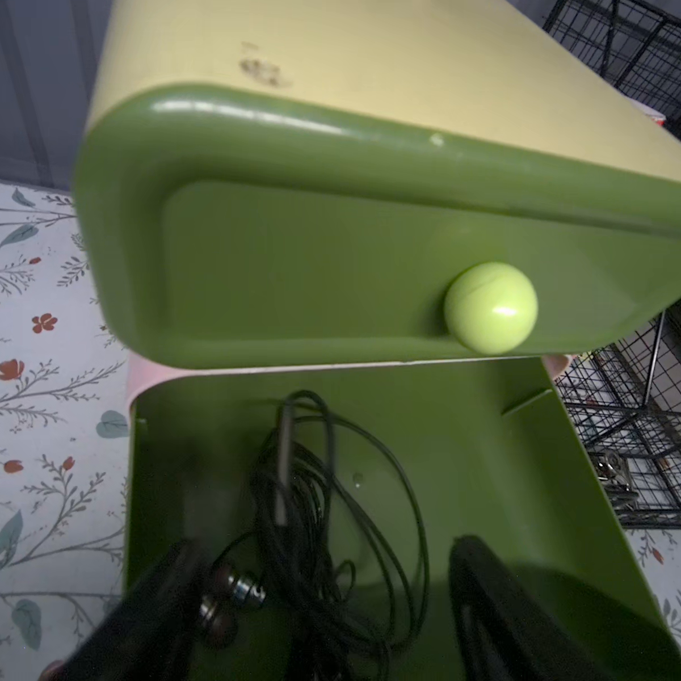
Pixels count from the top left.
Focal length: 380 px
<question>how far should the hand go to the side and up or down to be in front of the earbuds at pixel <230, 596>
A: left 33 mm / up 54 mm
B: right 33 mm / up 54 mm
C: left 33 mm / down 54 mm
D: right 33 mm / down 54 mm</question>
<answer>C</answer>
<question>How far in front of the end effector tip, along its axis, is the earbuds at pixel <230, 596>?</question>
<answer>23 mm.</answer>
